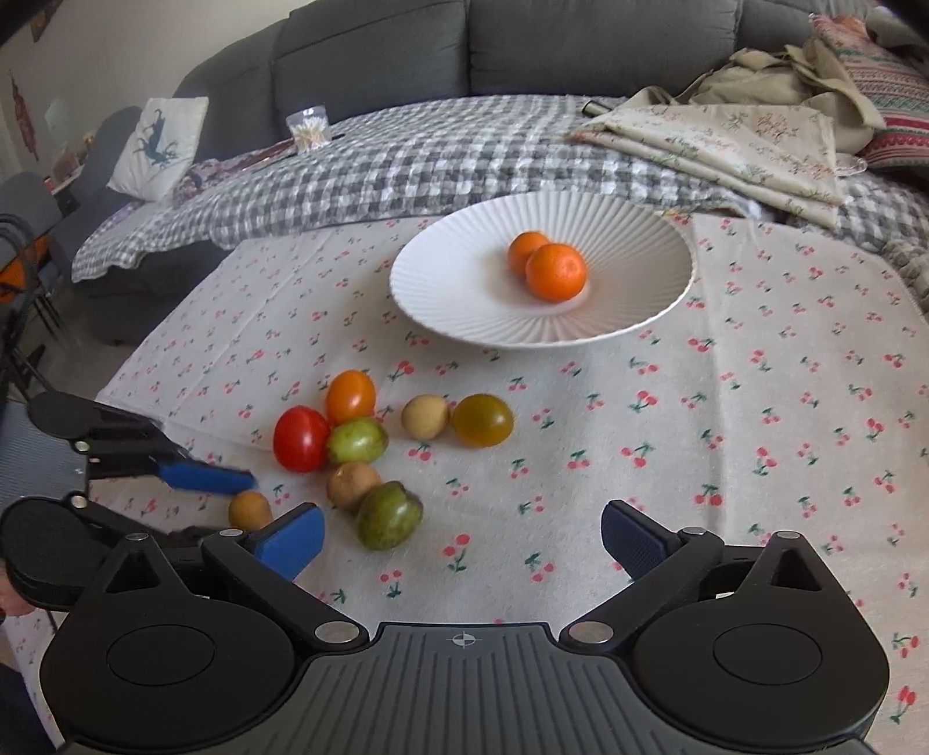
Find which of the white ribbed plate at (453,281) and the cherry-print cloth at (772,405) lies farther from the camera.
It's the white ribbed plate.
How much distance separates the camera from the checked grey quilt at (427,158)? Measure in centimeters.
It's 44.9 cm away.
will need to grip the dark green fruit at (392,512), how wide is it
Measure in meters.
About 0.028 m, judging by the image.
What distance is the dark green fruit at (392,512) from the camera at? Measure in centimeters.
About 19.0 cm.
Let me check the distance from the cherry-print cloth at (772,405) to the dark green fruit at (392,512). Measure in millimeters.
approx 217 mm
